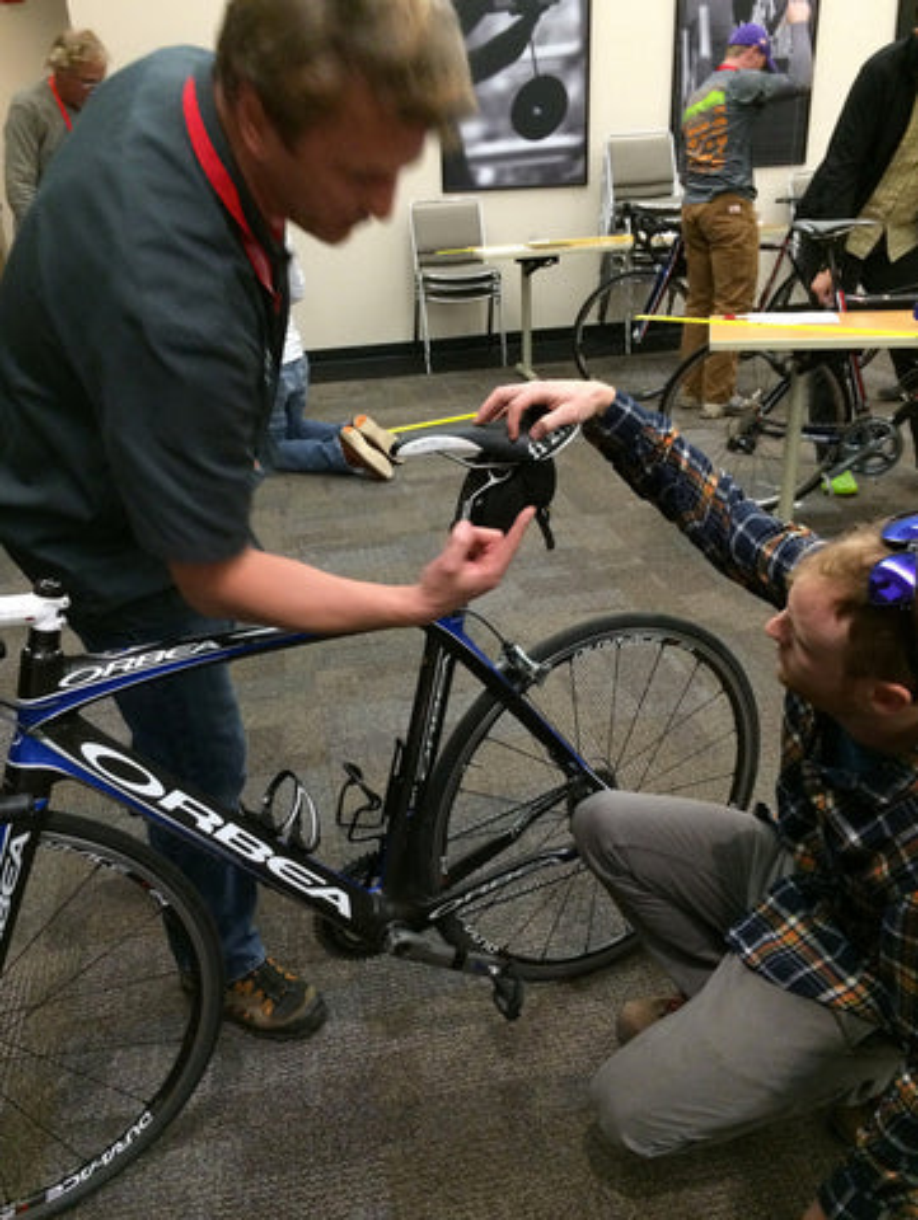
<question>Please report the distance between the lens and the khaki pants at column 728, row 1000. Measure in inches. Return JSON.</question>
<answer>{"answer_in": 60.5}</answer>
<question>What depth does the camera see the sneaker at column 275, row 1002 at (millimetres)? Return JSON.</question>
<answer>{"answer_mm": 1905}</answer>
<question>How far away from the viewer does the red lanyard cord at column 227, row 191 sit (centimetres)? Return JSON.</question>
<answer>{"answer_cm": 126.3}</answer>
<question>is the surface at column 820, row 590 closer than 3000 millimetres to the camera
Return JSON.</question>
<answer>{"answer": true}</answer>
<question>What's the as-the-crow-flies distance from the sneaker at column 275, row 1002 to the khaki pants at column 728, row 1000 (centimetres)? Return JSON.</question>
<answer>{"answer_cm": 73.5}</answer>
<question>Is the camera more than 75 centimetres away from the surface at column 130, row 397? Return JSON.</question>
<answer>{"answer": true}</answer>
